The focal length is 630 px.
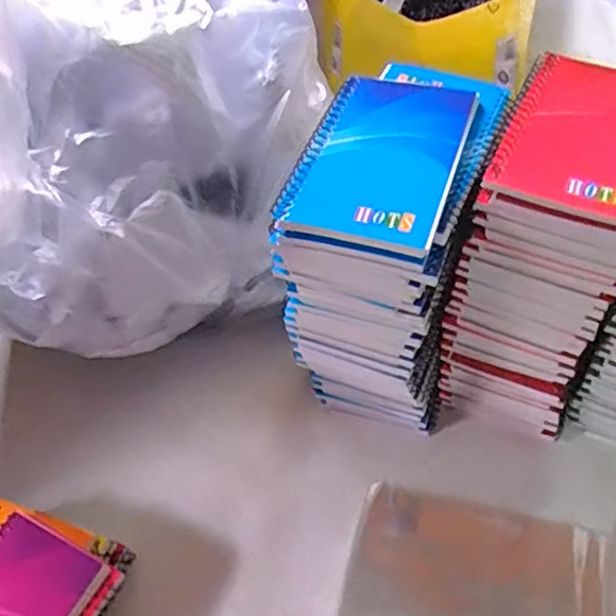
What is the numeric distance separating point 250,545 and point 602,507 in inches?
9.87

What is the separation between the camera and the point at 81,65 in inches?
16.47

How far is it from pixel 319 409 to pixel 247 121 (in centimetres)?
23.5

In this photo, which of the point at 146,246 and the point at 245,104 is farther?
the point at 245,104

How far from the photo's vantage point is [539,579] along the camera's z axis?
1.346ft

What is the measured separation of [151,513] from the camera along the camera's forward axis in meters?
0.465

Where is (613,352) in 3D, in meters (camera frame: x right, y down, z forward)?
(0.195, 0.028, 0.389)

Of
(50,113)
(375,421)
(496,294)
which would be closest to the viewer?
(496,294)

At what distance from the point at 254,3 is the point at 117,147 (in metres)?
0.172

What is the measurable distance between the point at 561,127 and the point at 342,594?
327 millimetres

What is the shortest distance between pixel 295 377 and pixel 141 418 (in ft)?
0.418

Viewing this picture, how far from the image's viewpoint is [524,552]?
0.422 metres

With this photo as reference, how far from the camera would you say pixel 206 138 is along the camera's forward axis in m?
0.464

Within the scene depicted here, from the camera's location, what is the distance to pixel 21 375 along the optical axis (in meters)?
0.527

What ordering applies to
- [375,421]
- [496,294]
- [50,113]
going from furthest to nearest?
[375,421]
[50,113]
[496,294]

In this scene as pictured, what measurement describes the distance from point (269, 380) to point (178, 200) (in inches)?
6.14

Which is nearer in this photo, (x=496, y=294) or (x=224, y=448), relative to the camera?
(x=496, y=294)

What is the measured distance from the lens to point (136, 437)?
499 mm

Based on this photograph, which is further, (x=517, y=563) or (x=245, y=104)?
(x=245, y=104)

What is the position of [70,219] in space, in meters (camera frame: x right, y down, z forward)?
(-0.144, -0.054, 0.390)

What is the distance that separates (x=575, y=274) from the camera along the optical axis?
33.4 cm

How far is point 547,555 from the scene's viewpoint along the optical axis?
0.418 m

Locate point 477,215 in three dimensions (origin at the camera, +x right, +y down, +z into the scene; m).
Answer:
(0.093, -0.051, 0.340)
